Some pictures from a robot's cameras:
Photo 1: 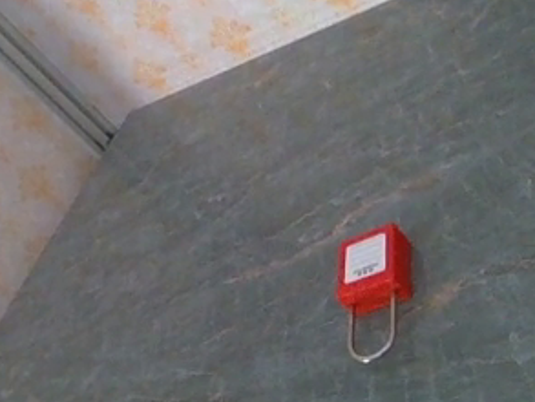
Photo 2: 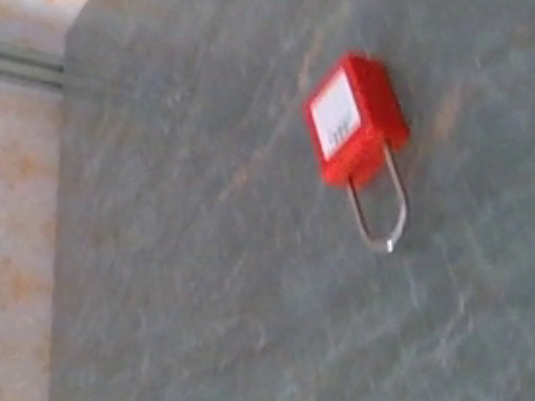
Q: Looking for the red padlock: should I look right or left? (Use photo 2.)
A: right
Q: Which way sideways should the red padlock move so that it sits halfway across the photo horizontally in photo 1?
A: left
